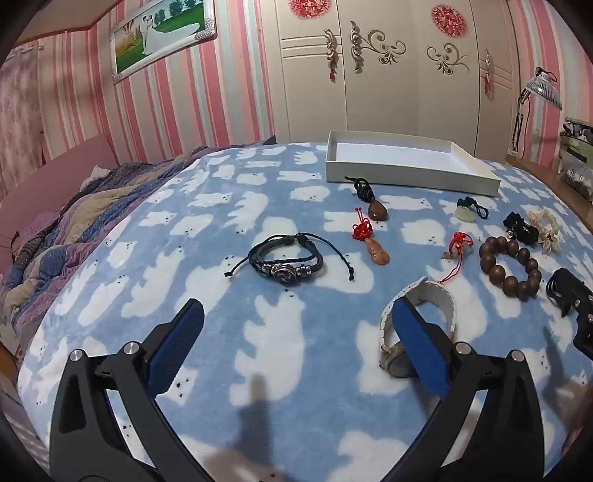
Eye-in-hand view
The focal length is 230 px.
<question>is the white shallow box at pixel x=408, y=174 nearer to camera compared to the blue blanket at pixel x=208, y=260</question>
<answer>no</answer>
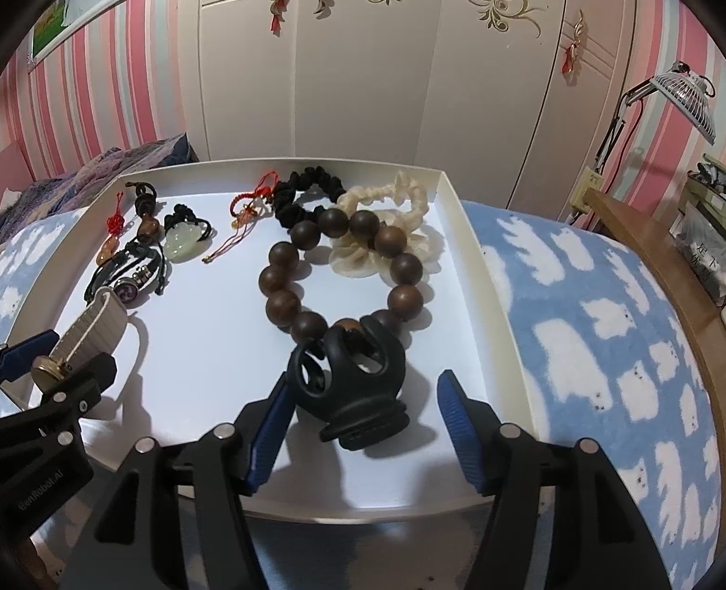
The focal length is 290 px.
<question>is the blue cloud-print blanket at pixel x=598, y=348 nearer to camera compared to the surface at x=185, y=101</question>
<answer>yes</answer>
